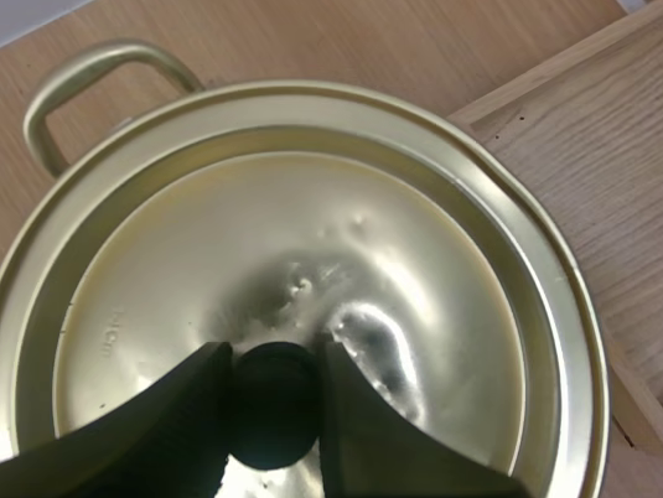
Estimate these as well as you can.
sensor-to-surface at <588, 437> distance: 0.130 m
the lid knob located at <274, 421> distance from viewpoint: 0.115 m
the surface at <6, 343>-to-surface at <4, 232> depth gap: 0.082 m
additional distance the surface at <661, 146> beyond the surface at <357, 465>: 0.156 m
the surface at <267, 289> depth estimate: 0.141 m
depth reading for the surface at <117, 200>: 0.137 m
